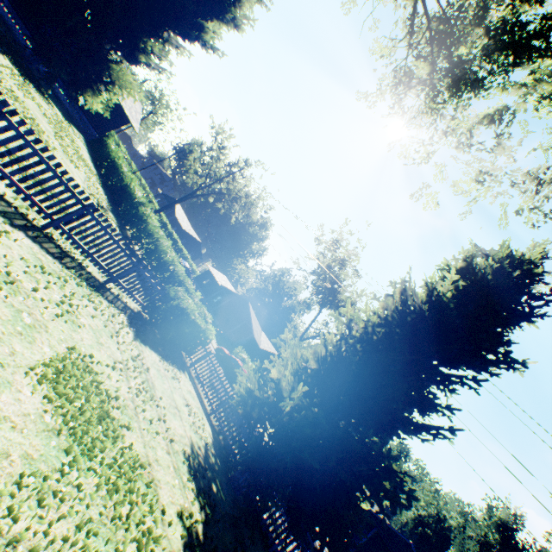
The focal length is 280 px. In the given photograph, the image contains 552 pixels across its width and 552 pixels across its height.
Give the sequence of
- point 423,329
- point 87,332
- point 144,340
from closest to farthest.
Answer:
point 87,332 → point 144,340 → point 423,329

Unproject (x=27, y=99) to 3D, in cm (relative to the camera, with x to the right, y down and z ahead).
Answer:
(-1211, -859, 1344)

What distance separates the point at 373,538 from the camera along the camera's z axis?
3194 centimetres

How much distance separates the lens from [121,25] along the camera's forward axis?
19016 millimetres

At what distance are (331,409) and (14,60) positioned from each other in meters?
24.4

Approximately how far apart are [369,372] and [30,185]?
34.9 feet

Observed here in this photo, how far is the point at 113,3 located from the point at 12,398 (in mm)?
26822

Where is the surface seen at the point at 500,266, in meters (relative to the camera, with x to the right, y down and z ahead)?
(9.22, -0.37, 11.32)

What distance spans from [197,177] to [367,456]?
167 feet

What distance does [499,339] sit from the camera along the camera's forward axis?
975 cm

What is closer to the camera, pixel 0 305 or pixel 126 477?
pixel 0 305

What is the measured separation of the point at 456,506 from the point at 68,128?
70.8m

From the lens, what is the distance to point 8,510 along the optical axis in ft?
9.13

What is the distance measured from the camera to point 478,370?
37.8 ft

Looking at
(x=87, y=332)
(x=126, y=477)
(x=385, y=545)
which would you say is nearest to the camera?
(x=126, y=477)

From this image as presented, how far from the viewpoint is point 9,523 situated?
2.71m

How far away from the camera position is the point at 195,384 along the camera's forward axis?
12.7 metres

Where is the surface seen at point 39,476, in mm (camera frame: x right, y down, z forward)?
(-2821, 2390, 3289)

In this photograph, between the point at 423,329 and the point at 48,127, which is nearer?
the point at 423,329

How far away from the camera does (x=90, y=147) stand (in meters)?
26.9

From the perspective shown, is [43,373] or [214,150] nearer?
[43,373]

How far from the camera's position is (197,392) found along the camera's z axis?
12227 millimetres

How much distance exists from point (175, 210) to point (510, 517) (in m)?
78.2
